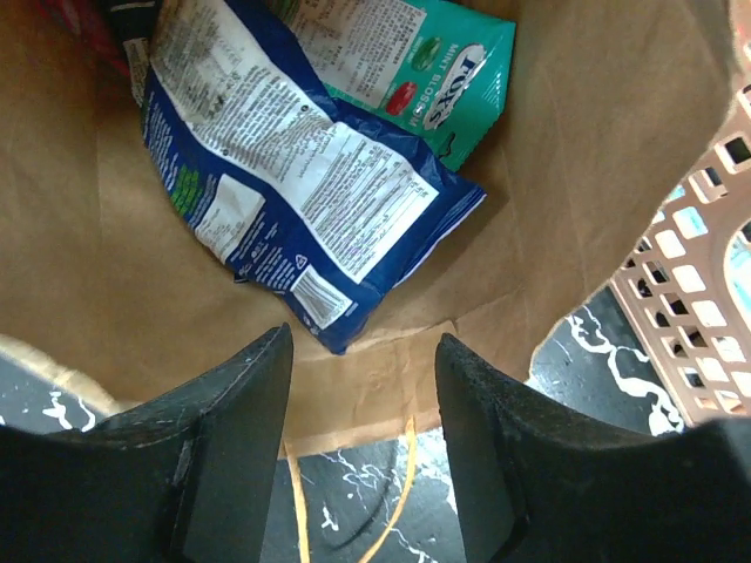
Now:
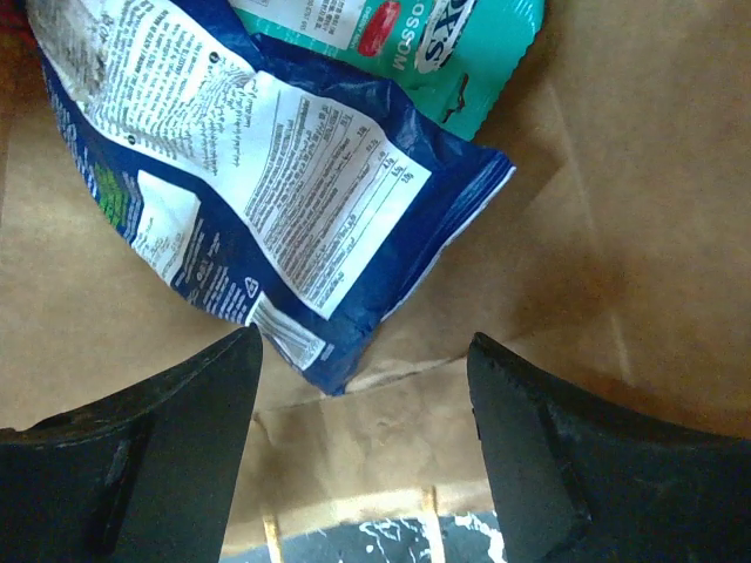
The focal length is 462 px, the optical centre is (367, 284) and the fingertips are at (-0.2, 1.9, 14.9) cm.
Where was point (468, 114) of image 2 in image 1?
[453, 158]
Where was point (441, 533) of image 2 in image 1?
[418, 445]
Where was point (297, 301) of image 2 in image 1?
[337, 271]
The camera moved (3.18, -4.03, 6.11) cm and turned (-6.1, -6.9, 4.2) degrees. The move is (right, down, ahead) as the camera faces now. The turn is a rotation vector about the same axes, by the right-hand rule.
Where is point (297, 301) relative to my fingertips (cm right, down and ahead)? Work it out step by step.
In image 1: (337, 271)
Lens distortion: small
With the camera's turn undone = (337, 271) rotated by (6.1, 6.9, -4.2) degrees = (390, 222)
Shift in x = 390 - 297 = 93 px
Pixels from centre = 390 - 367 = 23 px
Depth = (focal length * move right - pixels from centre * move ahead) / shift = (462 * 3.18 - 23 * 6.11) / 93 = (1469.16 - 140.53) / 93 = 1328.63 / 93 = 14.3 cm
Right of the camera = (x - centre x) * depth / focal length = (297 - 367) * 14.3 / 462 = -2.2 cm
Down from the camera = (y - centre y) * depth / focal length = (301 - 284) * 14.3 / 462 = 0.5 cm
Offset = (right, down, depth) - fingertips = (-2.2, 0.5, 14.3) - (-0.2, 1.9, 14.9) = (-2.0, -1.4, -0.6) cm
If I closed now, would that point be between the fingertips? maybe
